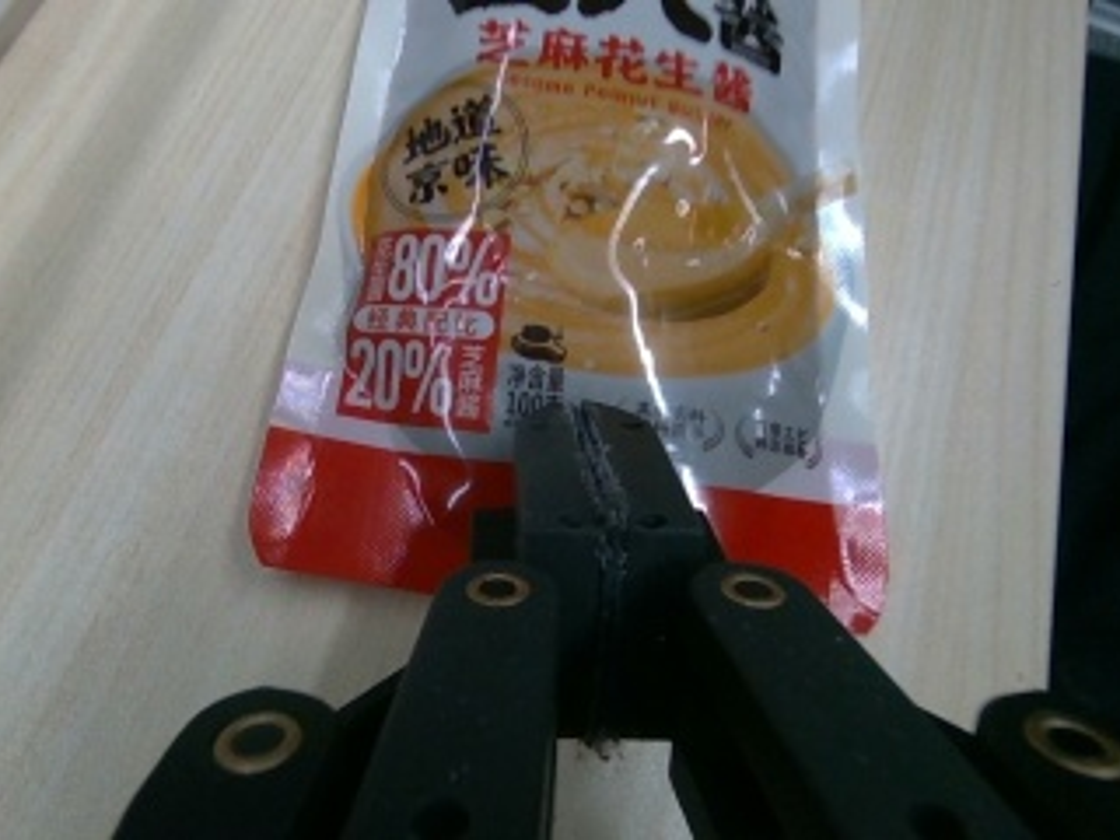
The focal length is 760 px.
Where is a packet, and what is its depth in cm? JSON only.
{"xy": [589, 236], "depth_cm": 11.5}
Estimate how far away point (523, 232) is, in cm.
11.3
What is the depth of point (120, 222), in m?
0.124
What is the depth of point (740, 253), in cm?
12.0
